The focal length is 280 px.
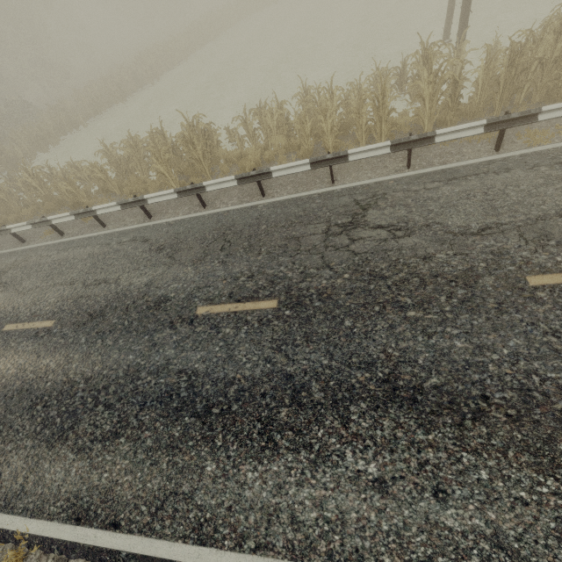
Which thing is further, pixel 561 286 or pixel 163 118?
pixel 163 118

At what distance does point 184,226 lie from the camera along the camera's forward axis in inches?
325

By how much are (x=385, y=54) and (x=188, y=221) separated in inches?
577

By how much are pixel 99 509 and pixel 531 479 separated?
5685mm

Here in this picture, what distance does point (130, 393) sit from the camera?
16.9 ft

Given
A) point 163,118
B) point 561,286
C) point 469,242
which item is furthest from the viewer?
point 163,118

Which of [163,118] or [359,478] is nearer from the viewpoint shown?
[359,478]

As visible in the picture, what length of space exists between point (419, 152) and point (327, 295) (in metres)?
5.33

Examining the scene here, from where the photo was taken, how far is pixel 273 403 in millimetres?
4340

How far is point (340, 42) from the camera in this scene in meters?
18.2

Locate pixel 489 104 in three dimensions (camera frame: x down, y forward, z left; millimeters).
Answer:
(-5076, 8102, -6013)

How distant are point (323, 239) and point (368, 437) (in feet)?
12.9

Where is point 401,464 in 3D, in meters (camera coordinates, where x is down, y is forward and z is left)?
(2.28, 3.48, -1.49)

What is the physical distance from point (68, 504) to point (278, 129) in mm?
11082

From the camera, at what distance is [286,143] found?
9609mm

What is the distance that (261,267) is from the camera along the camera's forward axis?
6.21 meters

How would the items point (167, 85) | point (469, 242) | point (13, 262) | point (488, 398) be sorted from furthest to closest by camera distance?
point (167, 85), point (13, 262), point (469, 242), point (488, 398)

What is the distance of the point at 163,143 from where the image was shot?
35.5ft

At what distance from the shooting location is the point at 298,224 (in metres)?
6.84

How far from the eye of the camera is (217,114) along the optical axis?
16703 mm

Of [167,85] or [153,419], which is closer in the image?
[153,419]

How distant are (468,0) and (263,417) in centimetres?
1348
